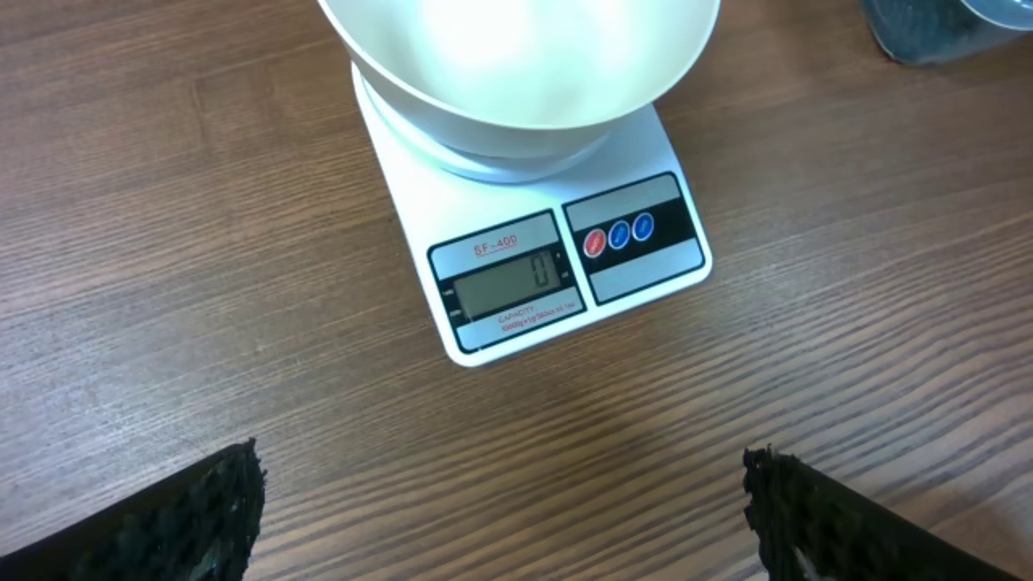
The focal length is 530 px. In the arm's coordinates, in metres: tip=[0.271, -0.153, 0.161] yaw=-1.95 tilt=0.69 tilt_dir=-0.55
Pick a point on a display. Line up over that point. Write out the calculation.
Display: at (507, 283)
Spot straight below the gripper: (467, 432)
Offset right in the picture ~ 0.016 m
Offset up in the picture ~ 0.072 m
Picture right, in the arm's axes = (cos(yaw), sin(yaw)) = (cos(-1.95), sin(-1.95)) = (-0.370, -0.929)
Picture up, in the arm's axes = (-sin(yaw), cos(yaw)) = (0.929, -0.370)
Move = offset right * picture right + offset up * picture up = 0.016 * (-0.370, -0.929) + 0.072 * (0.929, -0.370) = (0.061, -0.042) m
New position = tip + move = (0.271, -0.153) + (0.061, -0.042) = (0.332, -0.195) m
Distance to move = sqrt(0.061**2 + (-0.042)**2) = 0.074 m
Lined up before the move (within 0.02 m)? 0.074 >= 0.02, so no
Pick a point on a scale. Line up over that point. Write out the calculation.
Scale: at (557, 241)
Spot straight below the gripper: (467, 432)
Offset right in the picture ~ 0.042 m
Offset up in the picture ~ 0.095 m
Picture right, in the arm's axes = (cos(yaw), sin(yaw)) = (cos(-1.95), sin(-1.95)) = (-0.370, -0.929)
Picture up, in the arm's axes = (-sin(yaw), cos(yaw)) = (0.929, -0.370)
Move = offset right * picture right + offset up * picture up = 0.042 * (-0.370, -0.929) + 0.095 * (0.929, -0.370) = (0.073, -0.074) m
New position = tip + move = (0.271, -0.153) + (0.073, -0.074) = (0.344, -0.227) m
Distance to move = sqrt(0.073**2 + (-0.074)**2) = 0.104 m
Lined up before the move (within 0.02 m)? 0.104 >= 0.02, so no
